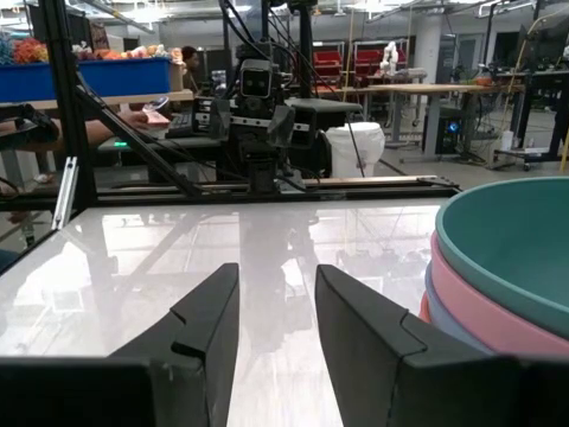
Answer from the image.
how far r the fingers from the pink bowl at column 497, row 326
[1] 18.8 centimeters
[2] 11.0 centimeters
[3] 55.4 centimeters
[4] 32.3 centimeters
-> [2]
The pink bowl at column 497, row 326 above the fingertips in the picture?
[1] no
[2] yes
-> [1]
